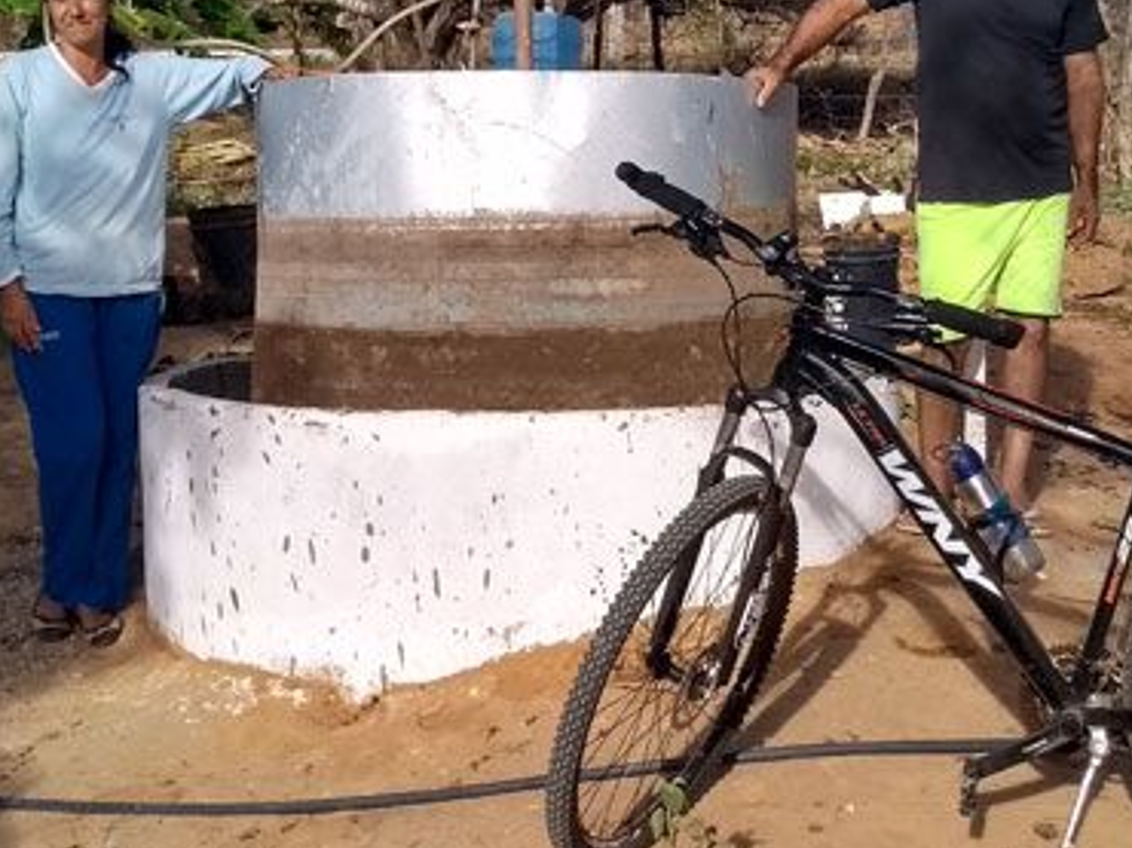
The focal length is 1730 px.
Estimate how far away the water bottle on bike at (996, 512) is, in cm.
343.4
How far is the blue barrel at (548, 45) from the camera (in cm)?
516.8
